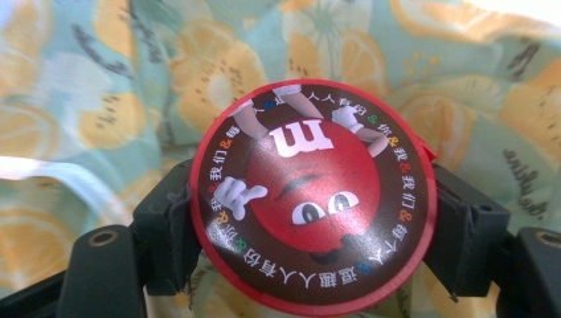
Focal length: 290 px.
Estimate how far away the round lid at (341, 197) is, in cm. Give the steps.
Physical span ~ 6.3 cm
Opposite edges: (193, 197), (435, 197)
Span in pixels = 435 - 193 = 242 px
Distance = focal length * physical span / span in pixels = 290 * 6.3 / 242 = 7.5 cm
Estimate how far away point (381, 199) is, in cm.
7.3
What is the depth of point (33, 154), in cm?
9.8
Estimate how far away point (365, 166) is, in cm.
7.5
